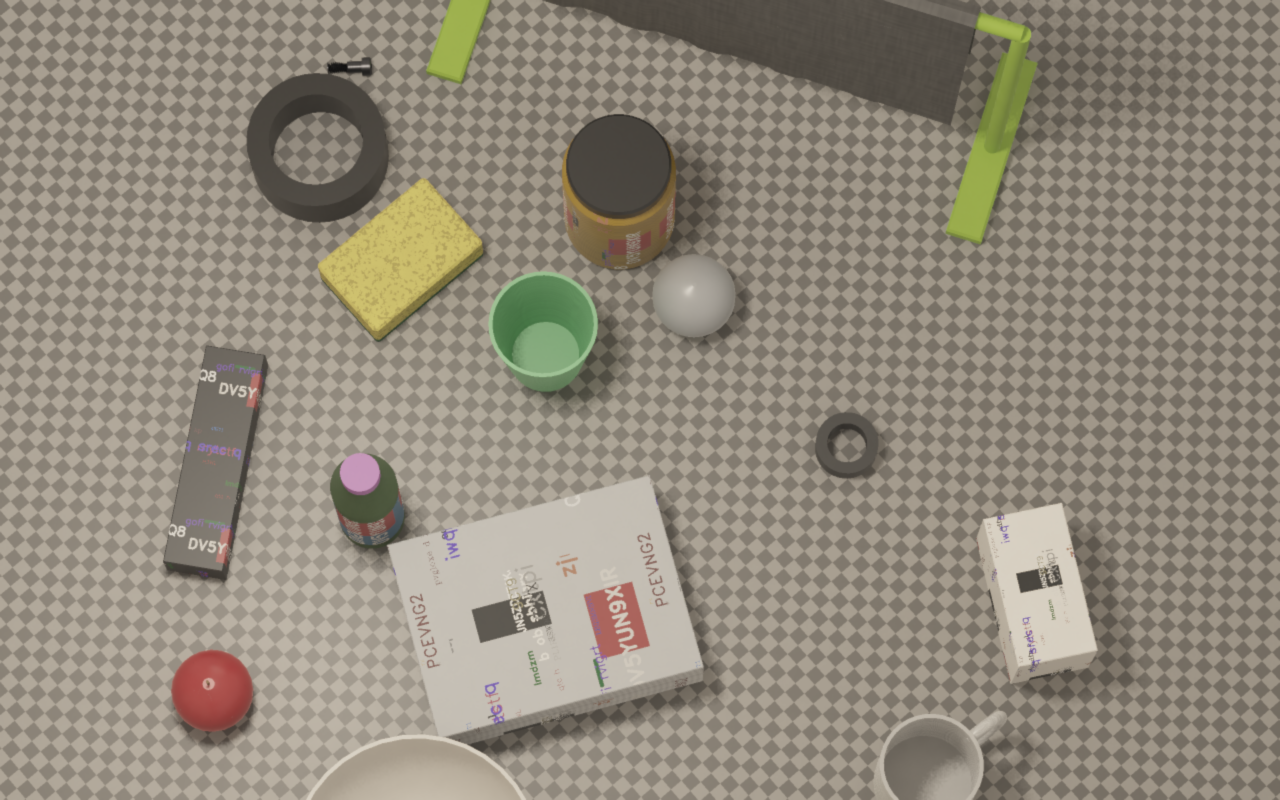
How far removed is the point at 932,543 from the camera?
3.42 meters

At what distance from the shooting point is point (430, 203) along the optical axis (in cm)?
345.4

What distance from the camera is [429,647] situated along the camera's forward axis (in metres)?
3.34

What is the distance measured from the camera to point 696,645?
334.3 centimetres

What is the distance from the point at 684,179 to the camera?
3.50m

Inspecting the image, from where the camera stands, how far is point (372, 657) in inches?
133.98

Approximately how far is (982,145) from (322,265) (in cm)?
54.5

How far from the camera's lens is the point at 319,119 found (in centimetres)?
351.0

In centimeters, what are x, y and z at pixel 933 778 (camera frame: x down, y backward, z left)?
(29.8, -337.6, -23.1)

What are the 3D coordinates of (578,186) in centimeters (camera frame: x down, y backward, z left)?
(-16.6, -333.8, 4.8)

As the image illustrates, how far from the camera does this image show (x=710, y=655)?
340.4 centimetres

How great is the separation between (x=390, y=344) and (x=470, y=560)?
21.2 centimetres

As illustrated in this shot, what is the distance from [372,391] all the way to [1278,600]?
74.3 cm

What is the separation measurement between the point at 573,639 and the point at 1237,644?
20.85 inches
